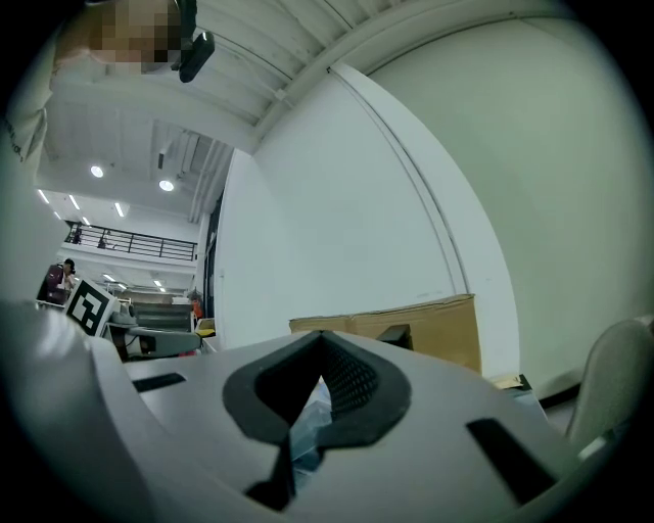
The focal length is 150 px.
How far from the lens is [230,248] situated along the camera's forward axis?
1.473 meters

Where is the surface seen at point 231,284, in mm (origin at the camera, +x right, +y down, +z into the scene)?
(-882, 251, 1310)

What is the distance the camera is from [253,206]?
3.777 ft

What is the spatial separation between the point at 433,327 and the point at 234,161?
3.227 metres

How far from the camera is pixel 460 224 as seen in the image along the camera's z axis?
10.82 inches

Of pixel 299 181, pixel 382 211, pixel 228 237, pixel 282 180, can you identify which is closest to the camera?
pixel 382 211

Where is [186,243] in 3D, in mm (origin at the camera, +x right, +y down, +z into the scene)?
(-5271, -537, 4686)

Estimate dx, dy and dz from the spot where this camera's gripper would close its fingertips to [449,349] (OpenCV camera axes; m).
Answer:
(0.266, 0.141, 0.138)

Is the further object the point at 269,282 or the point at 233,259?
the point at 233,259

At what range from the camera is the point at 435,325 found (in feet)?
0.899

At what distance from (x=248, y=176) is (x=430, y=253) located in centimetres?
173.3

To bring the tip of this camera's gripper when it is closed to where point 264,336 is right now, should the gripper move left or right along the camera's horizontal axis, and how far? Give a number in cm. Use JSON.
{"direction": "left", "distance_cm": 34.6}

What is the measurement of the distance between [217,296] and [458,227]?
2.219 metres

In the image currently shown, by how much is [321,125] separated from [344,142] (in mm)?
310

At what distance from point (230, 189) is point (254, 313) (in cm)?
194.5

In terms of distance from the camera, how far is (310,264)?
0.618 meters

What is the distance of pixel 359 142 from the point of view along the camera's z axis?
20.89 inches

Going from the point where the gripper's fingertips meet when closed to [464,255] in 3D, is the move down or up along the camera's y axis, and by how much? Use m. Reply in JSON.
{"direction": "up", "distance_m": 0.057}

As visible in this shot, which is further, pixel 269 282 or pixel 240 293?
pixel 240 293

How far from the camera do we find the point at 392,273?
0.394 meters

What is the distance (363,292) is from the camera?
0.443 m

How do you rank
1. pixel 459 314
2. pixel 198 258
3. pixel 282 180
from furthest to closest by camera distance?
pixel 198 258
pixel 282 180
pixel 459 314

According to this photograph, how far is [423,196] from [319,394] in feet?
1.932

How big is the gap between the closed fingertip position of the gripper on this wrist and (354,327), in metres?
0.345

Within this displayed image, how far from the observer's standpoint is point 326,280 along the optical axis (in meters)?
0.547

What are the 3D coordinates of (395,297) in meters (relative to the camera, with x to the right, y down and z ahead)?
(0.185, 0.105, 0.378)
